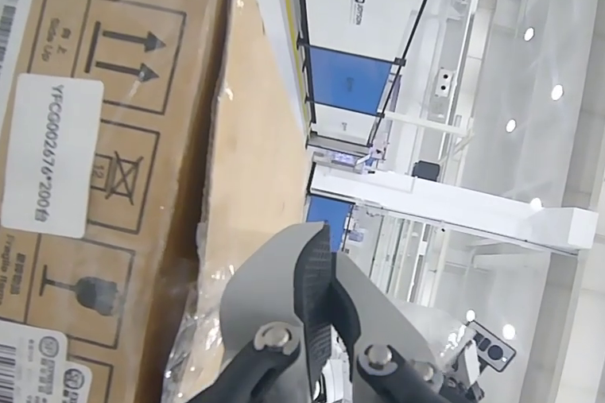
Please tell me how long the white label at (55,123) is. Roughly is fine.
~5 cm

